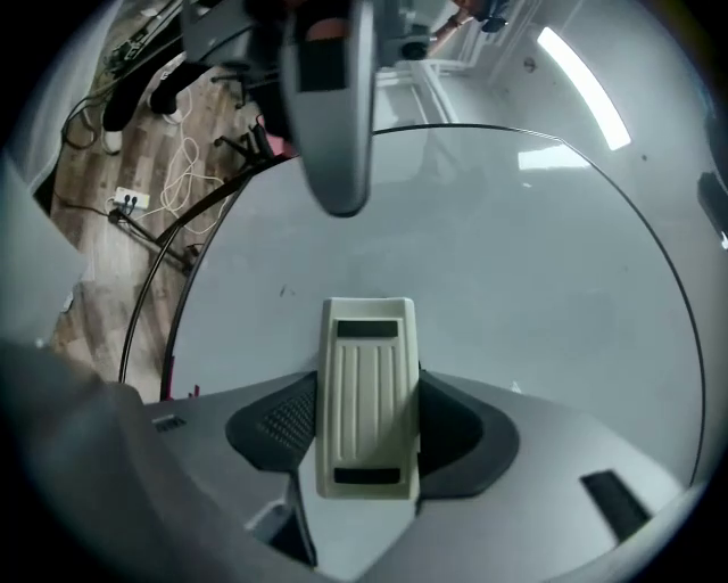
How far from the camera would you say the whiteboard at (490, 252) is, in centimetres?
I'd estimate 12.8 cm.
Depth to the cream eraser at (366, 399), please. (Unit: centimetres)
Its depth is about 7.4 cm.
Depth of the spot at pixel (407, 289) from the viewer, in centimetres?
The camera is 13.0 cm from the spot at pixel (407, 289).
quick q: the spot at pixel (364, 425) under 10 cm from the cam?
yes
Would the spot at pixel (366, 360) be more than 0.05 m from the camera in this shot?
yes
